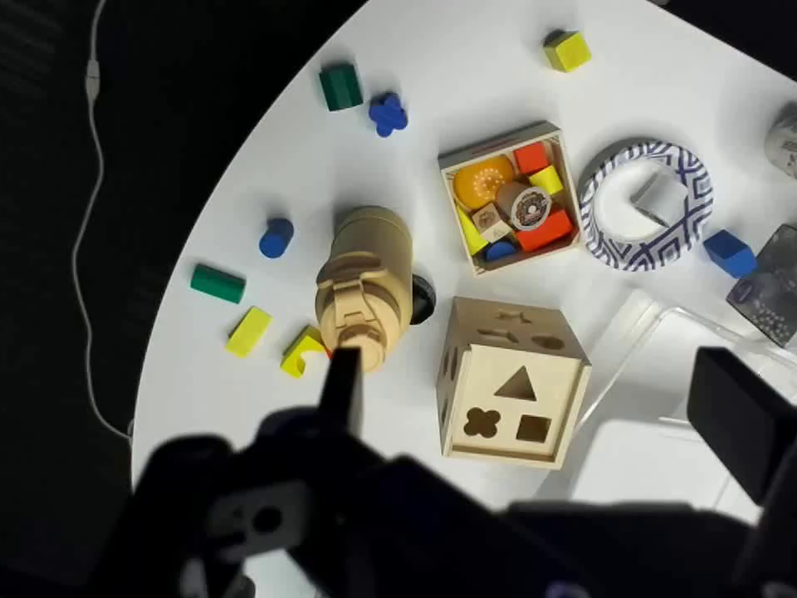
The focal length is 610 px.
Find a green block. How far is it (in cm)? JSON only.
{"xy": [216, 283], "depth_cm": 73.2}
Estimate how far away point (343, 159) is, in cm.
69.8
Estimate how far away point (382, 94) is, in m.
0.669
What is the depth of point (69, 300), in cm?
153.7
